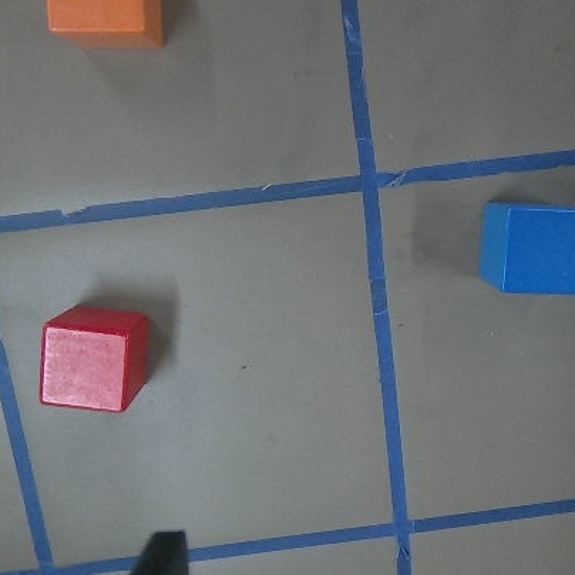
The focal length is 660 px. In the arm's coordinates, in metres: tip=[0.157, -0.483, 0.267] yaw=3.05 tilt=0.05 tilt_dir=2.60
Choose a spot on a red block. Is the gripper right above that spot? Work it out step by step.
Red block: at (94, 346)
Where the gripper would land: (334, 336)
Error right in the image ~ -0.137 m
Error up in the image ~ 0.007 m
Image right, in the arm's axes = (cos(yaw), sin(yaw)) = (cos(3.05), sin(3.05)) = (-0.996, 0.091)
Image up, in the arm's axes = (-sin(yaw), cos(yaw)) = (-0.091, -0.996)
Move = error right * image right + error up * image up = -0.137 * (-0.996, 0.091) + 0.007 * (-0.091, -0.996) = (0.136, -0.019) m
Target = tip + move = (0.157, -0.483) + (0.136, -0.019) = (0.293, -0.502) m
Length of the move = sqrt(0.136**2 + (-0.019)**2) = 0.137 m
Lined up (within 0.02 m)? 0.137 >= 0.02, so no
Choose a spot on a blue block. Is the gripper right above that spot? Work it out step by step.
Blue block: at (534, 245)
Where the gripper would land: (334, 336)
Error right in the image ~ 0.112 m
Error up in the image ~ 0.059 m
Image right, in the arm's axes = (cos(yaw), sin(yaw)) = (cos(3.05), sin(3.05)) = (-0.996, 0.091)
Image up, in the arm's axes = (-sin(yaw), cos(yaw)) = (-0.091, -0.996)
Move = error right * image right + error up * image up = 0.112 * (-0.996, 0.091) + 0.059 * (-0.091, -0.996) = (-0.117, -0.049) m
Target = tip + move = (0.157, -0.483) + (-0.117, -0.049) = (0.040, -0.532) m
Length of the move = sqrt((-0.117)**2 + (-0.049)**2) = 0.127 m
Lined up (within 0.02 m)? 0.127 >= 0.02, so no
